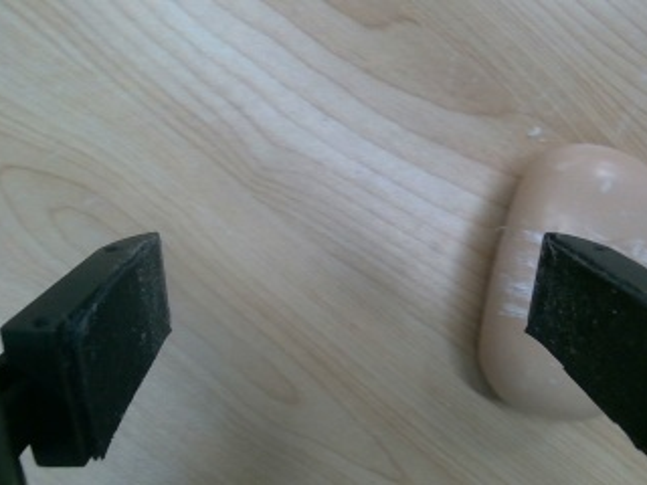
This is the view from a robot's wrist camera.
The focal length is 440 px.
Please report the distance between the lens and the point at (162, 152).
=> About 149 mm.
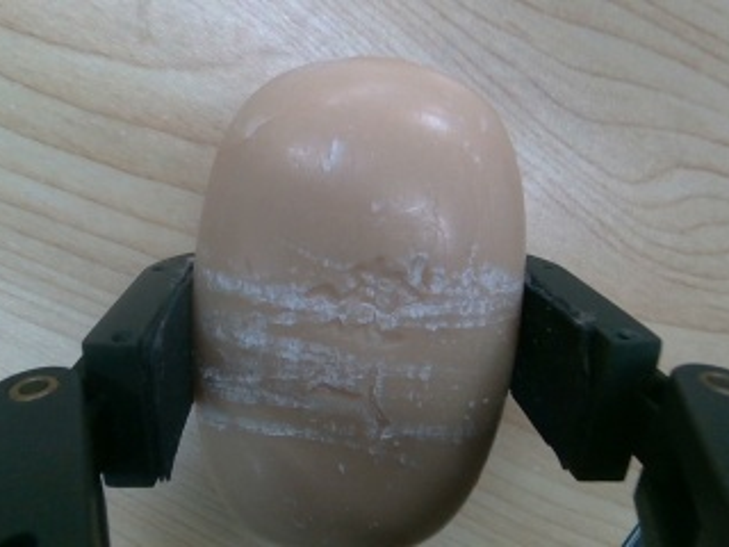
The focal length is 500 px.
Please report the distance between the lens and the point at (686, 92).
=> About 125 mm.
